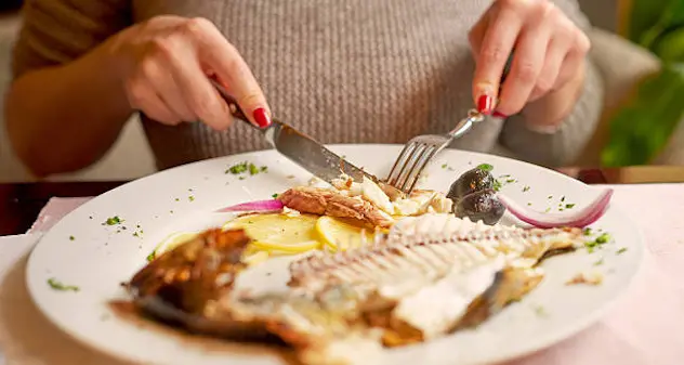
How much distance separates the camera from the knife? Answer: 64.7 cm.
